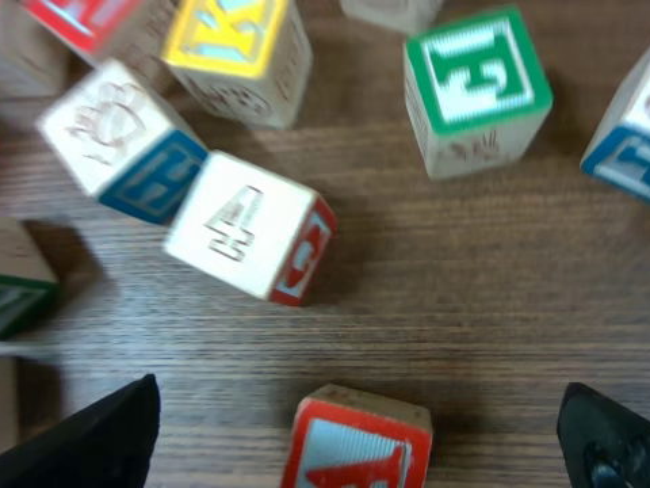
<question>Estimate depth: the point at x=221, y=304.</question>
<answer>13.9 cm</answer>
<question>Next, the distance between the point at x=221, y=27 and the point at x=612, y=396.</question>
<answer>14.7 cm</answer>
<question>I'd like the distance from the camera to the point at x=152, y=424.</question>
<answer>9.6 cm</answer>
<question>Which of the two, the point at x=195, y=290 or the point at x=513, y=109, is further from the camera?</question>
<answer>the point at x=195, y=290</answer>
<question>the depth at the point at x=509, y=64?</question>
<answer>10.5 cm</answer>
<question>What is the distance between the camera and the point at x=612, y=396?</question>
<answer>11.2 cm</answer>
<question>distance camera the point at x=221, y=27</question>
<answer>12.4 cm</answer>
